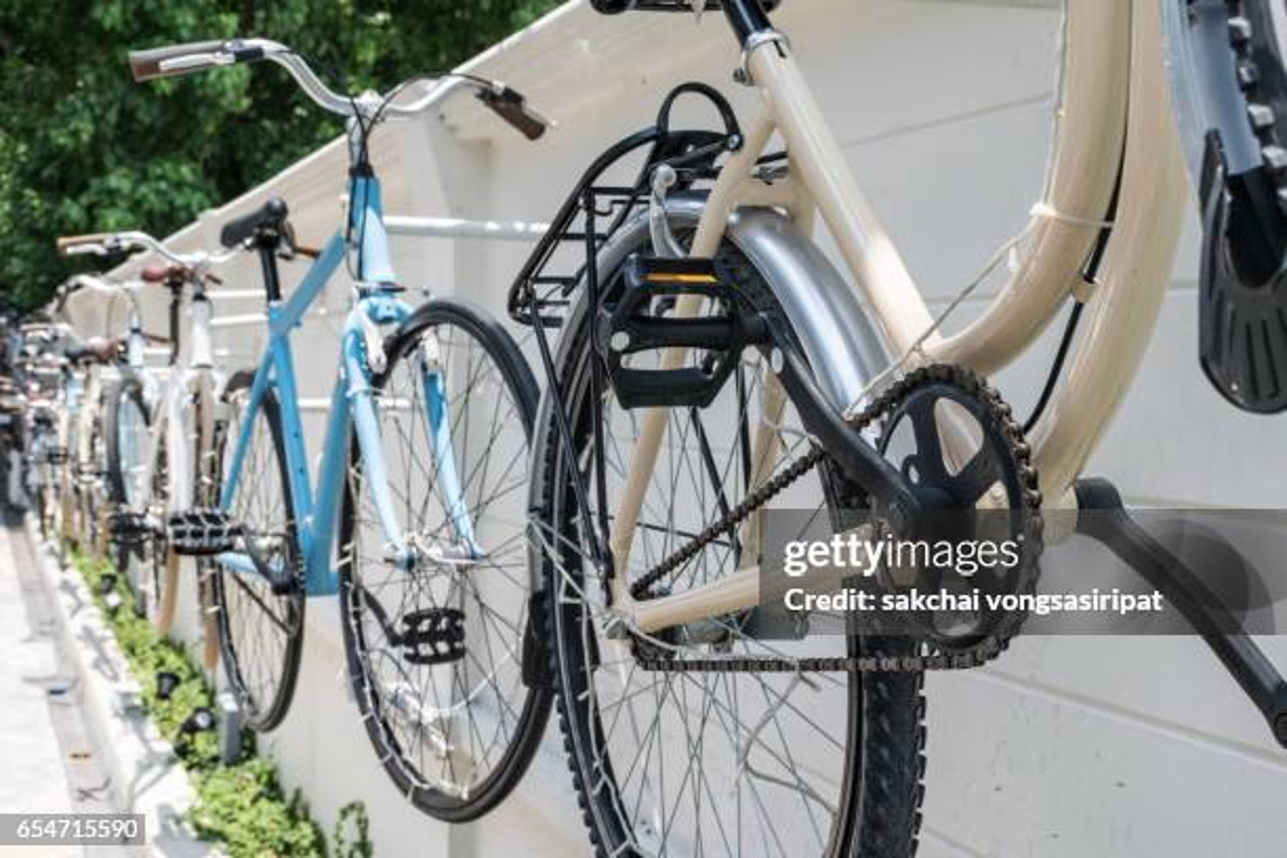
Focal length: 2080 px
Which is nearest the camera out of the handlebar grip located at <194, 55> and the black bicycle component located at <964, 505>?
the black bicycle component
depth from camera for the bicycle chain located at <812, 461>
roughly 1.51 m
Along the viewing direction, how far away is the point at <673, 41>?
roughly 2.10 m
What distance separates the point at <789, 230> from the camera?
roughly 1.60 m
the point at <1149, 188> further from lens than the point at <791, 198>
no
